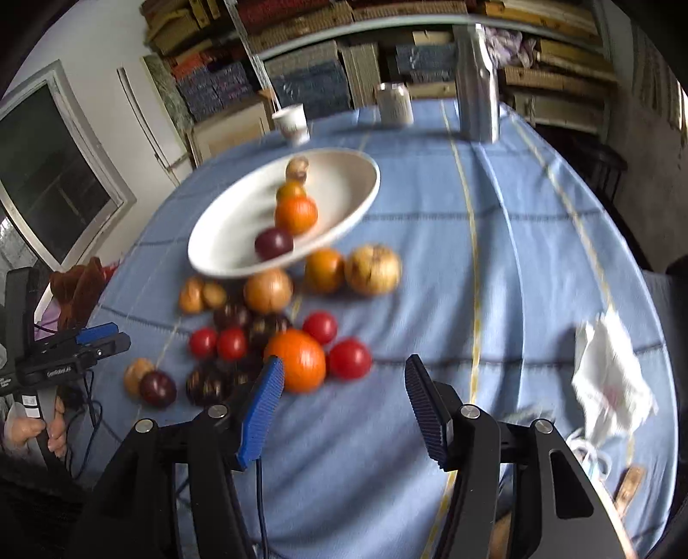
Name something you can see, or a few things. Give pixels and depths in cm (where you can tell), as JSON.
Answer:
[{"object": "metal bottle", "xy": [477, 86], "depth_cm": 27.1}, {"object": "white mug", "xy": [292, 125], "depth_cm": 47.8}, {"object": "orange", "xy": [298, 359], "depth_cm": 16.1}, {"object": "crumpled white wrapper", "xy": [610, 379]}]

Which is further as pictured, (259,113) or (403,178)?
(259,113)

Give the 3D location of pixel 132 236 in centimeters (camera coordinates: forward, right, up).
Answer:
(105.6, -114.7, 30.3)

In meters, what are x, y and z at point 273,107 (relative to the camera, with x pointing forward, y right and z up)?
(1.095, -0.376, 0.967)

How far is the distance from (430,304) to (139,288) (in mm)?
443

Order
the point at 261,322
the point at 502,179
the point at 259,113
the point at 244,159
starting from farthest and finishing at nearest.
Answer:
1. the point at 259,113
2. the point at 244,159
3. the point at 502,179
4. the point at 261,322

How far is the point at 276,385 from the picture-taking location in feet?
0.344

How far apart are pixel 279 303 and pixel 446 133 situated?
415 mm

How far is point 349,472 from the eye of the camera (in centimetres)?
14.2

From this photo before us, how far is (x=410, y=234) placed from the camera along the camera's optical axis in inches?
10.02

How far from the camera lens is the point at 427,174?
0.313 m

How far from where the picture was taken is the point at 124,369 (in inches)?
9.92

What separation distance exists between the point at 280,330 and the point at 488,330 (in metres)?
0.156

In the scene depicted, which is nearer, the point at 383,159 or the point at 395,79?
the point at 383,159

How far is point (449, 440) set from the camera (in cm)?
6.6

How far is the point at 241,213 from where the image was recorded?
1.170 feet

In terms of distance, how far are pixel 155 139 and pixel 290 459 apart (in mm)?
1755

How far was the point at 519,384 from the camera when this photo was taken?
0.454ft
